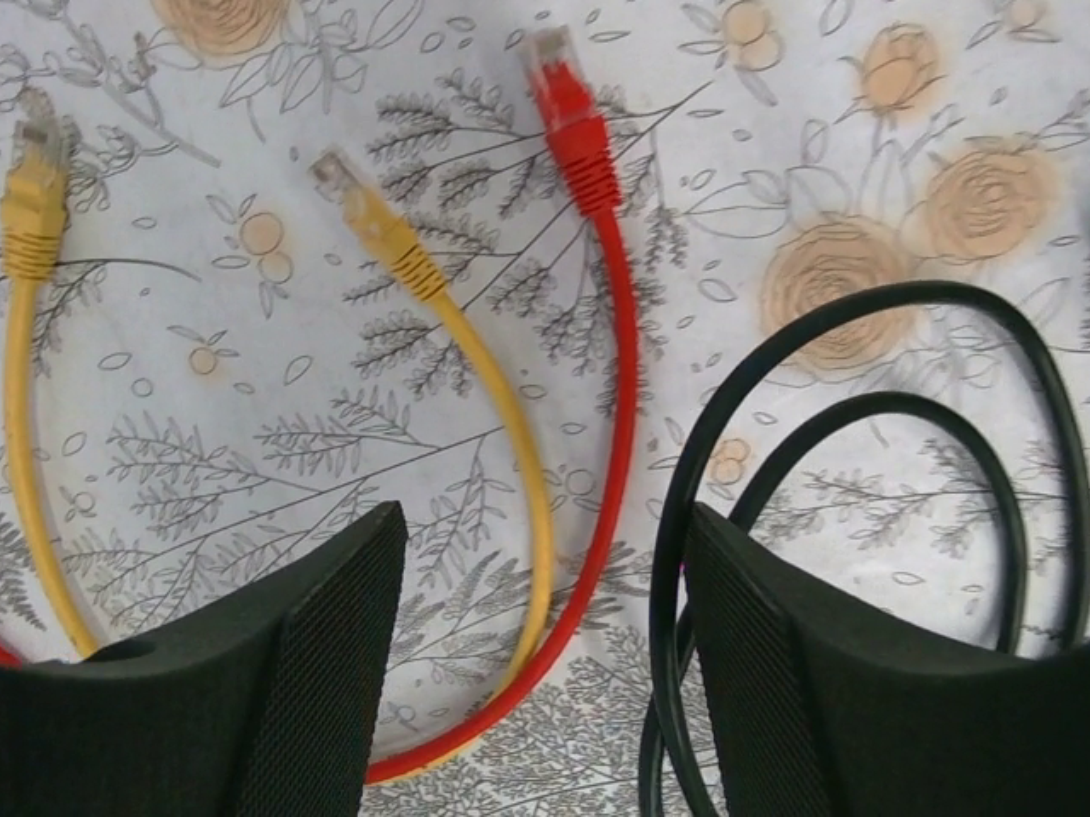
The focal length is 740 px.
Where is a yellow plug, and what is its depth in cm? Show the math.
Position in the image: (380, 228)
Edge pixels: (316, 160), (441, 295)
Size in the image = √((441 - 316)² + (295 - 160)²) = 184 px
True size ≈ 4.3 cm
Depth = focal length · true size / size in the image = 740 · 4.3 / 184 = 17.3 cm
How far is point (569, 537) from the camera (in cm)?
21.4
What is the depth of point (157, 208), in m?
0.206
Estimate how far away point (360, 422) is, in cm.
21.3
